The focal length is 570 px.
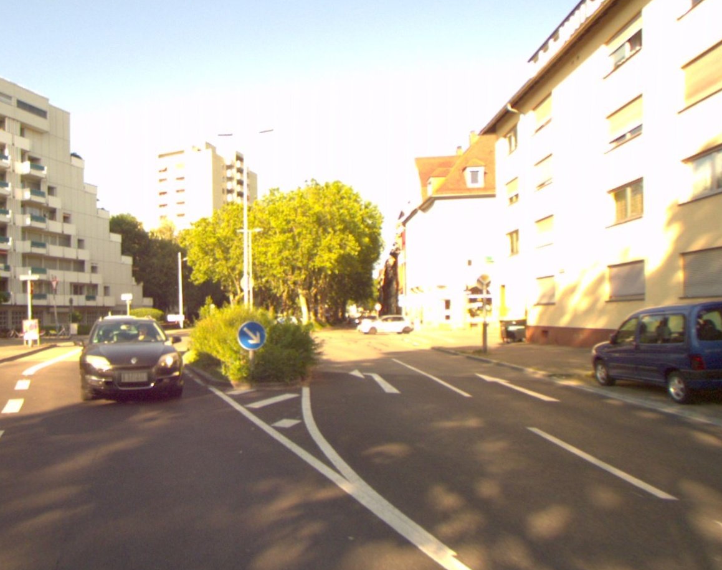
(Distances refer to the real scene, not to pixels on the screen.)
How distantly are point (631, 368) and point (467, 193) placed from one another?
134 feet

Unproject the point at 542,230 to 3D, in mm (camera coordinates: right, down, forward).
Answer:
(7837, -2475, 30997)

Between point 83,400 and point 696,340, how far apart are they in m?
10.3

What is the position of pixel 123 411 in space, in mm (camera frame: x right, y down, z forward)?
(-3884, 2074, 8567)

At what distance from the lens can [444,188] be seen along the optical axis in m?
52.9

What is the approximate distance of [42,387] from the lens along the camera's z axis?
36.2ft

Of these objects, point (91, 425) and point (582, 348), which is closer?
point (91, 425)

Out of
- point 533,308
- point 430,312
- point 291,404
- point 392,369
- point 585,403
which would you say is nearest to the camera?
point 291,404

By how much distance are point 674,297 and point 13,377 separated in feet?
64.0

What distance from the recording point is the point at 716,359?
449 inches

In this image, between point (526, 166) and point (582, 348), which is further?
point (526, 166)

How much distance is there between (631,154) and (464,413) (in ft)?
53.3

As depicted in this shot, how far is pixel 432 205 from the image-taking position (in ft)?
180

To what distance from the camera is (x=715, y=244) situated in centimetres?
1908

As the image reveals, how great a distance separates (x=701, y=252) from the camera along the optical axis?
64.5ft

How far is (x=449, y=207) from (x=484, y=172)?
4127 millimetres

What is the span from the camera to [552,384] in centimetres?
1571

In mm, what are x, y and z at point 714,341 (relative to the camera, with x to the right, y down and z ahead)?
(5598, 1020, 11875)

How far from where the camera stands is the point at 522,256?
33216mm

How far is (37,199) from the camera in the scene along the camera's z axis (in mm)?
53128

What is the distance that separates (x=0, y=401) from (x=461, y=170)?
49.2m

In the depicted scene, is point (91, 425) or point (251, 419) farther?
point (251, 419)

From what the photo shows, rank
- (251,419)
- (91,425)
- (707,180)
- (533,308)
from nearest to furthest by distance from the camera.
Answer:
(91,425)
(251,419)
(707,180)
(533,308)
